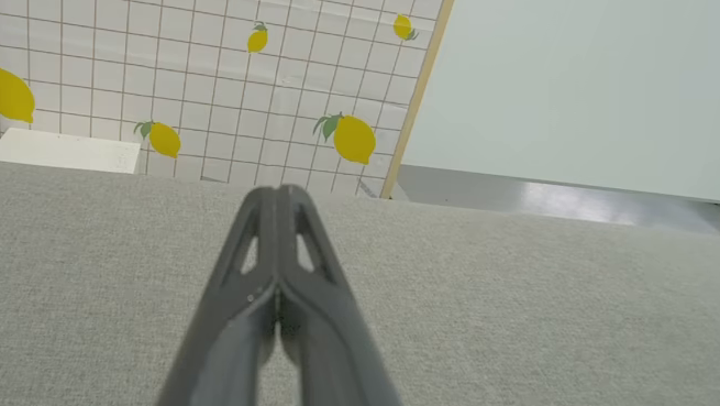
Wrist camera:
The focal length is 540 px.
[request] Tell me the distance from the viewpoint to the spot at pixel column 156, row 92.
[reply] I'd estimate 82.6 cm.
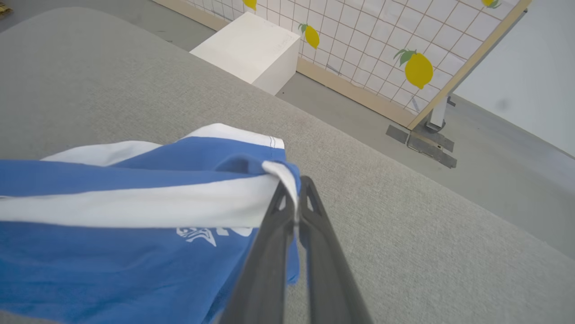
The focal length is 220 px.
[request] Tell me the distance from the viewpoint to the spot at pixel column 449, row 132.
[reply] I'd estimate 80.7 cm.
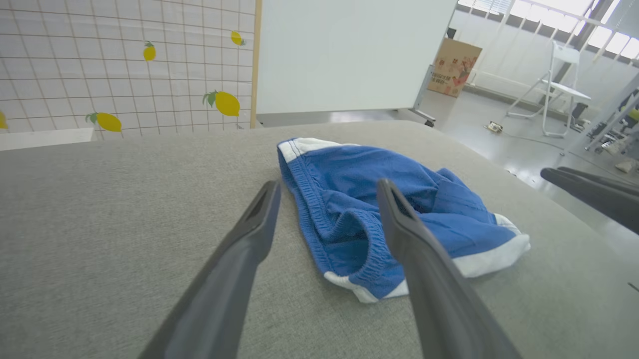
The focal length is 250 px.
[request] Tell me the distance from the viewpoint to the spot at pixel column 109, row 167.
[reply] I'd estimate 25.0 cm.
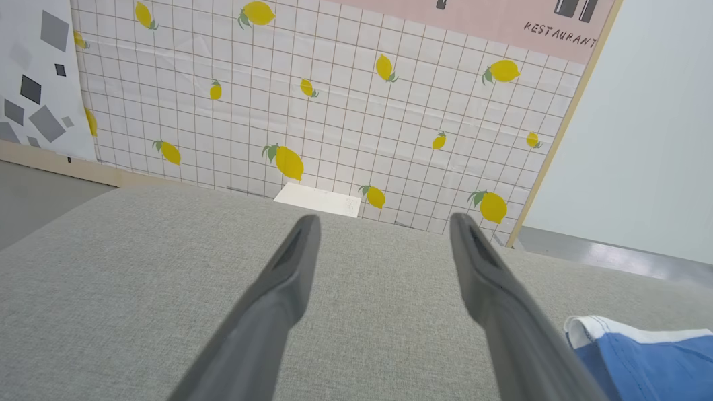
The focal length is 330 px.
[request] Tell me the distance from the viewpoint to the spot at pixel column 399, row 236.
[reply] I'd estimate 40.9 cm.
